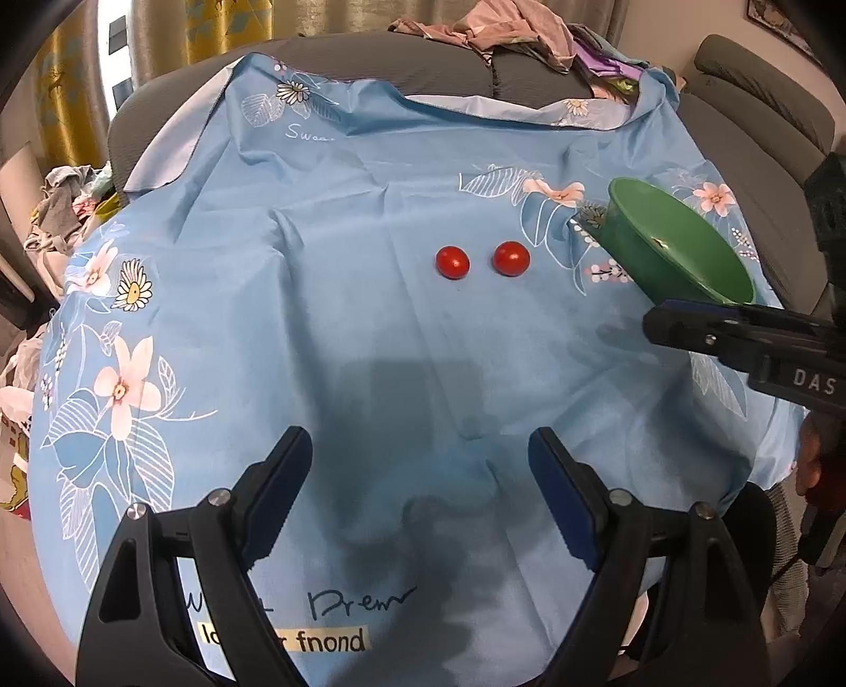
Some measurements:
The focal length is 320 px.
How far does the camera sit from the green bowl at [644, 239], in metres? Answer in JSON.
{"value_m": 0.214}
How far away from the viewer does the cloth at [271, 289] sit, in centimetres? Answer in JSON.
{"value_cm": 20.7}
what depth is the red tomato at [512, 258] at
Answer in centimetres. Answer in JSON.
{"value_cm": 26.1}
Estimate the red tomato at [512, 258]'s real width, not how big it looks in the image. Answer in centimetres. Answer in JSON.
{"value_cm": 3.1}
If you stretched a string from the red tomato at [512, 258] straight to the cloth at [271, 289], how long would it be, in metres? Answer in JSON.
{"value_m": 0.193}
